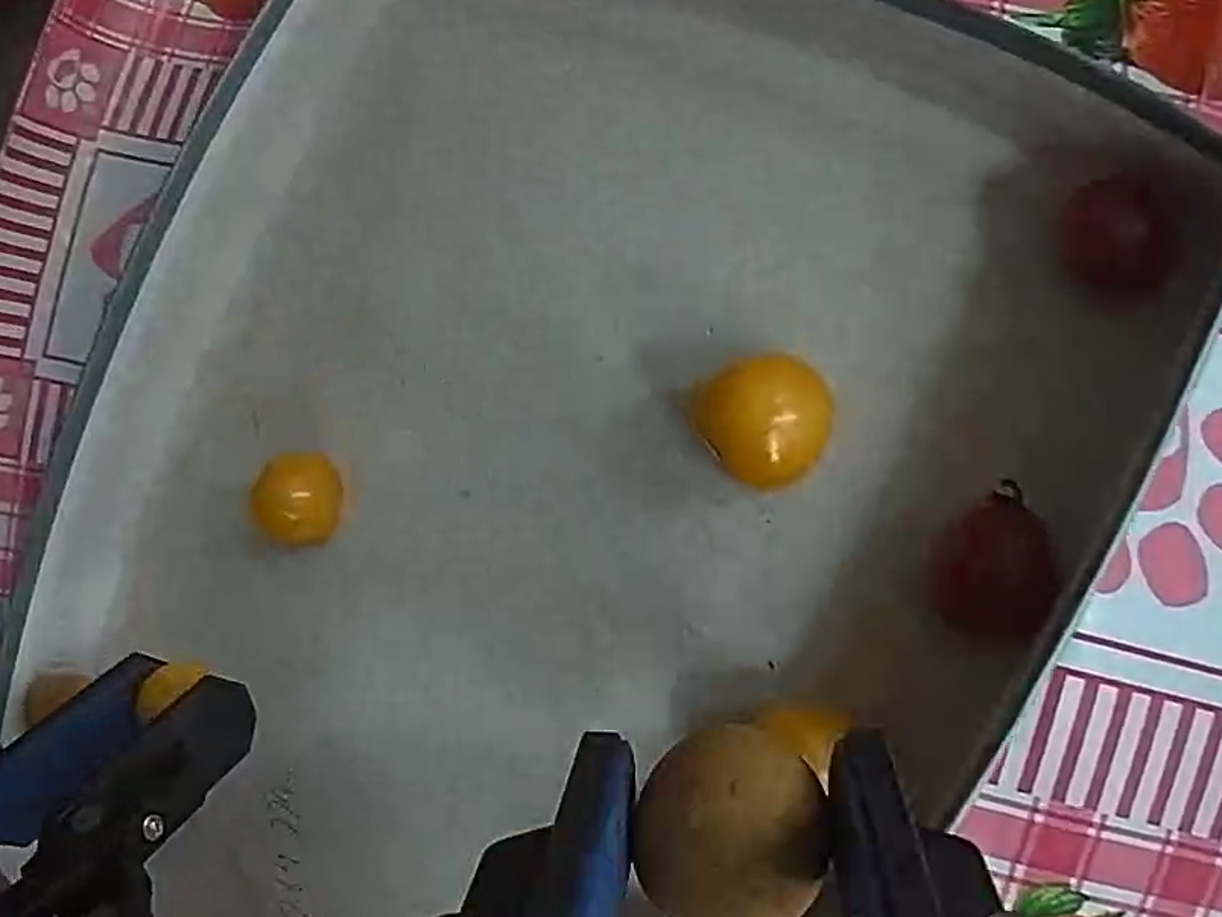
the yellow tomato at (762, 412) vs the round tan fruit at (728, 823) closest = The round tan fruit.
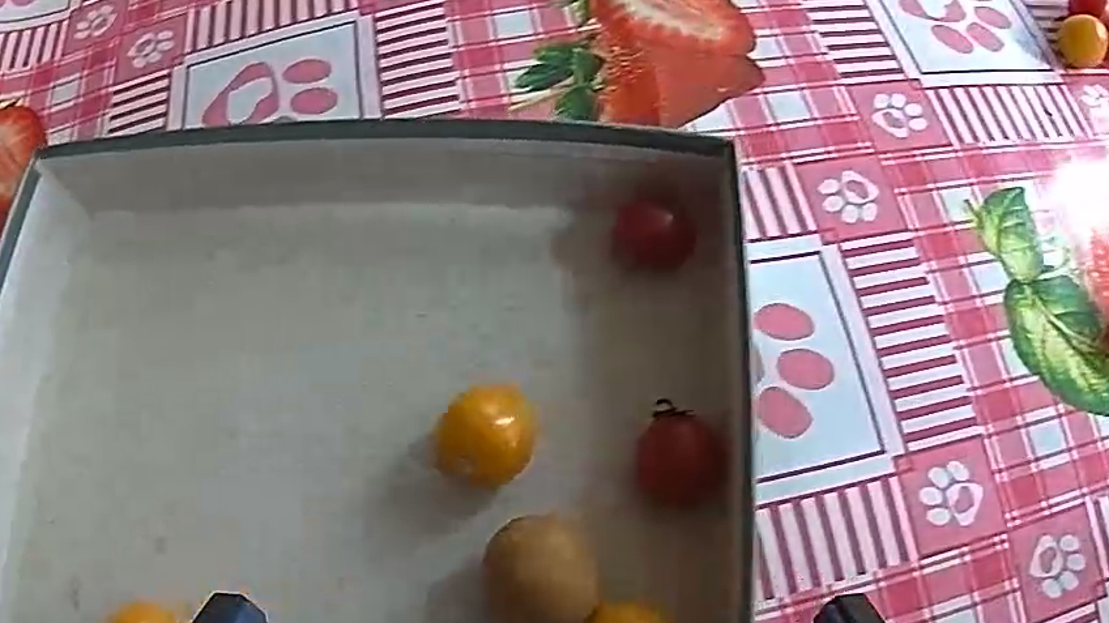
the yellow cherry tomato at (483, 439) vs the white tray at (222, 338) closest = The yellow cherry tomato.
